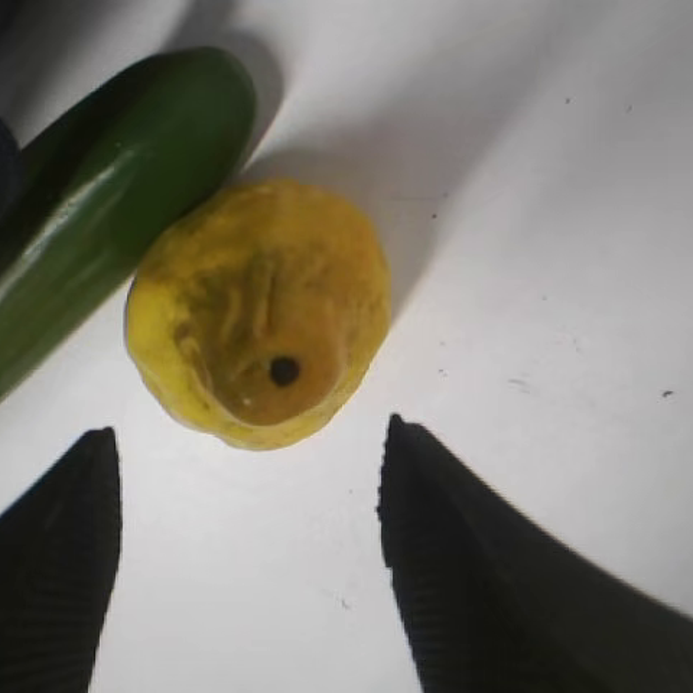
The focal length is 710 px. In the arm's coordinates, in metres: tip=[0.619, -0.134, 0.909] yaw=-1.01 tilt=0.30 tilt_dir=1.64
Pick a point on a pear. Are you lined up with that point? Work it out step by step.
Pear: at (262, 309)
Going straight down, the gripper lands at: (287, 392)
Gap right in the image ≈ -0.007 m
Gap up in the image ≈ 0.016 m
Image right, in the arm's axes = (cos(yaw), sin(yaw)) = (cos(-1.01), sin(-1.01)) = (0.532, -0.847)
Image up, in the arm's axes = (-sin(yaw), cos(yaw)) = (0.847, 0.532)
Move = gap right × image right + gap up × image up = -0.007 × (0.532, -0.847) + 0.016 × (0.847, 0.532) = (0.010, 0.014) m
New position = tip + move = (0.619, -0.134) + (0.010, 0.014) = (0.629, -0.120) m
Distance to move = √(0.010² + 0.014²) = 0.017 m
Lined up (within 0.02 m)? 0.017 < 0.02, so yes
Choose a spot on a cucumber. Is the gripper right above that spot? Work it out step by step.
Cucumber: at (57, 246)
Going straight down, the gripper lands at: (287, 392)
Gap right in the image ≈ -0.069 m
Gap up in the image ≈ 0.023 m
Image right, in the arm's axes = (cos(yaw), sin(yaw)) = (cos(-1.01), sin(-1.01)) = (0.532, -0.847)
Image up, in the arm's axes = (-sin(yaw), cos(yaw)) = (0.847, 0.532)
Move = gap right × image right + gap up × image up = -0.069 × (0.532, -0.847) + 0.023 × (0.847, 0.532) = (-0.017, 0.071) m
New position = tip + move = (0.619, -0.134) + (-0.017, 0.071) = (0.602, -0.063) m
Distance to move = √((-0.017)² + 0.071²) = 0.073 m
Lined up (within 0.02 m)? 0.073 ≥ 0.02, so no
